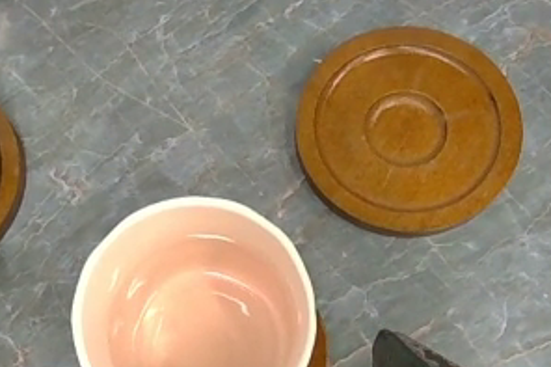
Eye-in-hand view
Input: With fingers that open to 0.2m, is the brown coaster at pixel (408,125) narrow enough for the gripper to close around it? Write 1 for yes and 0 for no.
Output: 1
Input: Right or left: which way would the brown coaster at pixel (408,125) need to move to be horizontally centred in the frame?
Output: left
